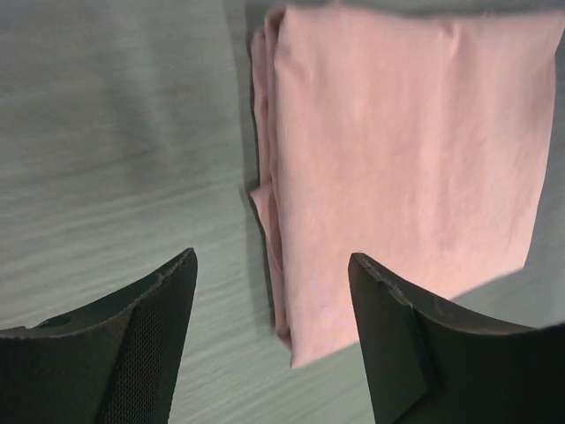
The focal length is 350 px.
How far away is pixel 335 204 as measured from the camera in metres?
0.20

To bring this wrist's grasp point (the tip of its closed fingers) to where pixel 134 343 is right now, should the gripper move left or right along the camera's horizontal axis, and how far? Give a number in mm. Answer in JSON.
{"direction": "left", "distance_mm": 32}

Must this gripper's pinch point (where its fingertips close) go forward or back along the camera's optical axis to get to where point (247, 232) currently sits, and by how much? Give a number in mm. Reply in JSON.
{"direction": "forward", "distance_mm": 71}

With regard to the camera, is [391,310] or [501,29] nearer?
[391,310]

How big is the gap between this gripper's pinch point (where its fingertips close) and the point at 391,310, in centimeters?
6.4

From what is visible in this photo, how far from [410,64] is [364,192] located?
0.08 m

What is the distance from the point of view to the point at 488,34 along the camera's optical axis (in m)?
0.22

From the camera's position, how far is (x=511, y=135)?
25.8 centimetres

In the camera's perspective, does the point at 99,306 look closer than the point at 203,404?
Yes

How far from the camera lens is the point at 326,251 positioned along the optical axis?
210mm

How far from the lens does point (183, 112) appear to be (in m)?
0.18

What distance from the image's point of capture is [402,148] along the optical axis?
0.21 metres

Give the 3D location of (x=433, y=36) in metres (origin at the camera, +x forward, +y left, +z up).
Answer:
(0.205, -0.090, 0.106)

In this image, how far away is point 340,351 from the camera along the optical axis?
11.44 inches

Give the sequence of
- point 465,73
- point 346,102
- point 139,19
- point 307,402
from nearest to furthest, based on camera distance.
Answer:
point 139,19 < point 346,102 < point 465,73 < point 307,402

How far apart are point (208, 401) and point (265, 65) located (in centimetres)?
22.7

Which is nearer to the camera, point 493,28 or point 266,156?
point 266,156

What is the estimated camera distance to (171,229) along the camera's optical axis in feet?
0.65

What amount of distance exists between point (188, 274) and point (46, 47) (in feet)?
0.39

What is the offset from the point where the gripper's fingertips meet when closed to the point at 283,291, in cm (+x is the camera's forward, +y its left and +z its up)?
(7.9, -0.4, -3.3)

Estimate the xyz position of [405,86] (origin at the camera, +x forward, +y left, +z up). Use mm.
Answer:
(203, -72, 75)

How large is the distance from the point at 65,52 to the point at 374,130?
16.0 cm

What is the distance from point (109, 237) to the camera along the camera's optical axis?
18.5 centimetres

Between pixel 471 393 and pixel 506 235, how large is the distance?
0.856 feet

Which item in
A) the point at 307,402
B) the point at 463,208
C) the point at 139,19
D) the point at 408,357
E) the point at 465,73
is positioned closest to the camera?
the point at 408,357

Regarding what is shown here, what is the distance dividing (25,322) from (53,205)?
66mm

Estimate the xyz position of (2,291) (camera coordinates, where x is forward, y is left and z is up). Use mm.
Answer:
(170, 140, -38)
